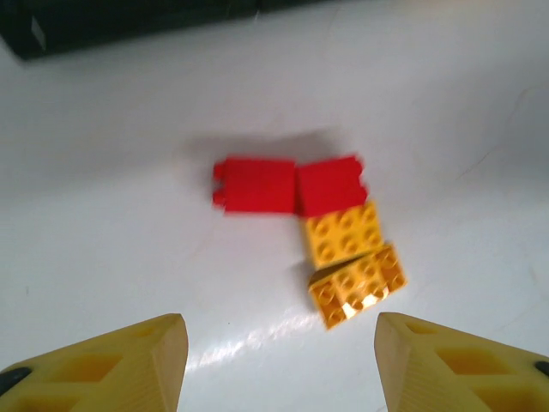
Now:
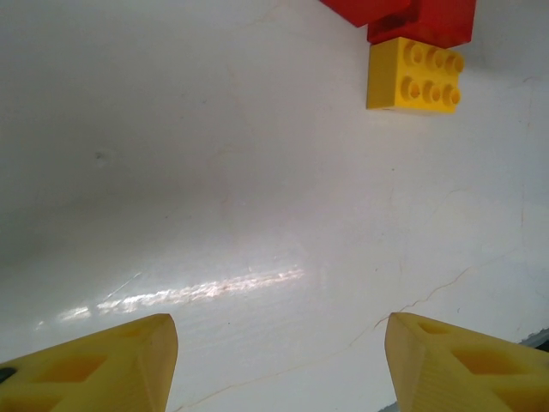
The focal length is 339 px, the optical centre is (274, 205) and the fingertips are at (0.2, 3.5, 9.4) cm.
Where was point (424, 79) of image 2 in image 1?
[339, 238]
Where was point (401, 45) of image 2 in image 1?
[308, 226]
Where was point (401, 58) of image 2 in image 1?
[311, 235]
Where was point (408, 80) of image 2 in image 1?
[323, 247]
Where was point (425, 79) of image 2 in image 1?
[340, 237]
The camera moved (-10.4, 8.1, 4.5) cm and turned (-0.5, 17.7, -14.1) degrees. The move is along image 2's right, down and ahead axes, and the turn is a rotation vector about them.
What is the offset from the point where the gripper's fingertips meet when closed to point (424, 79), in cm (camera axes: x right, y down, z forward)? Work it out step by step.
Same point in image 1: (339, 238)
Lens distortion: small
With the camera's turn undone = (339, 238) rotated by (0.5, -17.7, 14.1) degrees = (225, 237)
Parallax in x = 225 - 424 = -199 px
Pixels from centre = 225 - 274 = -49 px
Depth = (focal length × move right - pixels from centre × move ahead) / parallax = (339 × (-10.4) - (-49) × 4.5) / (-199) = (-3525.6 - (-220.5)) / (-199) = -3305.1 / (-199) = 16.6 cm
Right of the camera = (x - centre x) × depth / focal length = (424 - 274) × 16.6 / 339 = 7.3 cm
Down from the camera = (y - centre y) × depth / focal length = (79 - 205) × 16.6 / 339 = -6.2 cm
Offset = (right, down, depth) - fingertips = (7.3, -6.2, 16.6) - (0.2, 3.5, 9.4) = (7.1, -9.7, 7.2) cm
Between the fingers? no
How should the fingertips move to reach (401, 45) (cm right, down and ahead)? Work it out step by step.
Same point in image 1: (308, 226)
Lens distortion: small
With the camera's turn undone = (308, 226) rotated by (0.5, -17.7, 14.1) degrees = (197, 218)
Parallax in x = 197 - 401 = -204 px
Pixels from centre = 197 - 274 = -77 px
Depth = (focal length × move right - pixels from centre × move ahead) / parallax = (339 × (-10.4) - (-77) × 4.5) / (-204) = (-3525.6 - (-346.5)) / (-204) = -3179.1 / (-204) = 15.6 cm
Right of the camera = (x - centre x) × depth / focal length = (401 - 274) × 15.6 / 339 = 5.8 cm
Down from the camera = (y - centre y) × depth / focal length = (45 - 205) × 15.6 / 339 = -7.4 cm
Offset = (right, down, depth) - fingertips = (5.8, -7.4, 15.6) - (0.2, 3.5, 9.4) = (5.6, -10.9, 6.2) cm
Between the fingers? no
